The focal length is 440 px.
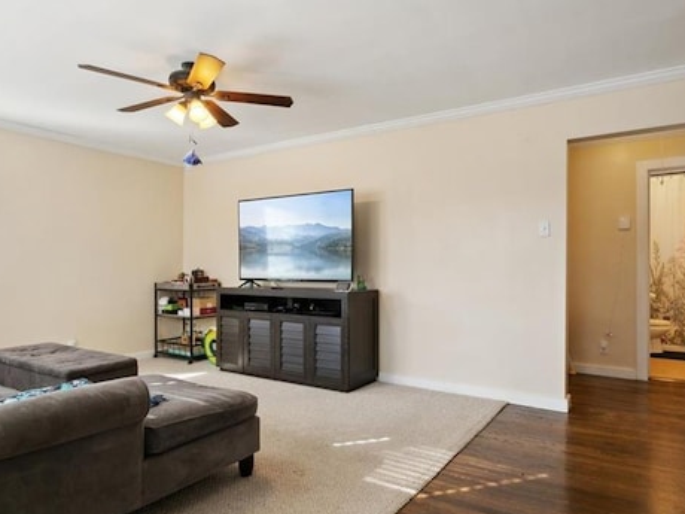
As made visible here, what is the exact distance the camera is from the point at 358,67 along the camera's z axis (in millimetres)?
2979

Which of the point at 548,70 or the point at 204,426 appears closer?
the point at 204,426

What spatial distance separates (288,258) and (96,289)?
2148 millimetres

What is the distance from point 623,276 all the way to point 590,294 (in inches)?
13.8

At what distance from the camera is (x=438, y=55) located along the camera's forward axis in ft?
9.14

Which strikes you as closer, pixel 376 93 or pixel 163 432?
pixel 163 432

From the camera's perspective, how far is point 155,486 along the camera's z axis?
188 cm

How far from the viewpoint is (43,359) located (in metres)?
2.96

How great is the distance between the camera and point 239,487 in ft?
7.17

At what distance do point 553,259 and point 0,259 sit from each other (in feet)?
15.7

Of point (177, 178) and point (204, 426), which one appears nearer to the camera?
point (204, 426)

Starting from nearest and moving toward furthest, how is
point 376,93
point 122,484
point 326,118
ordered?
1. point 122,484
2. point 376,93
3. point 326,118

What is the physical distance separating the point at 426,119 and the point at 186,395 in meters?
2.91

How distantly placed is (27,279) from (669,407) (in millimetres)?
5671

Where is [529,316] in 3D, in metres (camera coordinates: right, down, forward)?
(1.47, 0.47, 3.37)

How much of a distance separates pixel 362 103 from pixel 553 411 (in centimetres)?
282

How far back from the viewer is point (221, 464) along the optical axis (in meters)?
2.13

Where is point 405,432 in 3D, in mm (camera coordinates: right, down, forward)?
(419, 1149, 2847)

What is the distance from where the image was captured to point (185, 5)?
7.66 ft

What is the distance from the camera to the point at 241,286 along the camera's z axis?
4.81 m

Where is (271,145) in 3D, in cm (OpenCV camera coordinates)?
(-75, -121, 493)

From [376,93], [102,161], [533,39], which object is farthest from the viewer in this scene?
[102,161]

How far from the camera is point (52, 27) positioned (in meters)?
2.60
